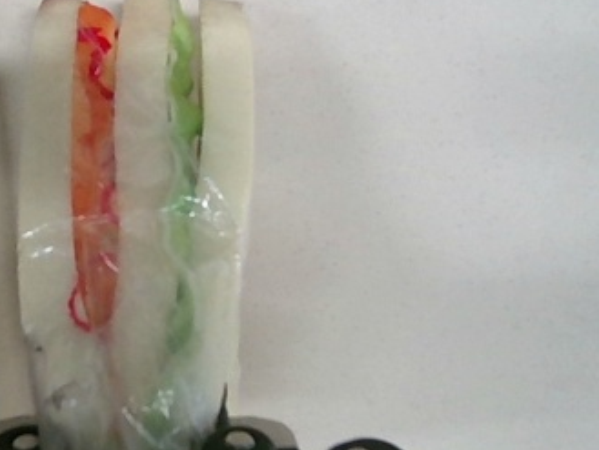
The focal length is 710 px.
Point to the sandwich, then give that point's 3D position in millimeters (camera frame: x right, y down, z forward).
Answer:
(139,206), at (-33, -4, 145)

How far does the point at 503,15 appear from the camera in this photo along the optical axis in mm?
204

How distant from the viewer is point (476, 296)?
0.769 ft

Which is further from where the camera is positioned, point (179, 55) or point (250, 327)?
point (250, 327)

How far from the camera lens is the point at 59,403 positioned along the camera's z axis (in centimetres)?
13.0

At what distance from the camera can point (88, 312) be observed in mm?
137

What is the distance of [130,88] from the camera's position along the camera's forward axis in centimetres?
15.3

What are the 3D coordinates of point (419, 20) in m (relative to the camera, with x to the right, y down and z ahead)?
(0.033, -0.058, 0.201)

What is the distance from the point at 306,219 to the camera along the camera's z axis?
8.47 inches

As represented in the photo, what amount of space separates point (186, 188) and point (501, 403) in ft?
0.49

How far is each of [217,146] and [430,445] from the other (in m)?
0.14

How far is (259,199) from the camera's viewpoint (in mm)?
210

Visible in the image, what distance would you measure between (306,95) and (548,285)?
10.0 cm

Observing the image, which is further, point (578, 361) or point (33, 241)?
point (578, 361)

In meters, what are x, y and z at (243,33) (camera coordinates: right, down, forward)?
(-0.014, -0.048, 0.175)

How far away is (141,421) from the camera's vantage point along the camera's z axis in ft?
0.43

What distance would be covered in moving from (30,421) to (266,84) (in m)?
0.11

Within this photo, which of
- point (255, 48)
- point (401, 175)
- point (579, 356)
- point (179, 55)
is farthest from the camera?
point (579, 356)
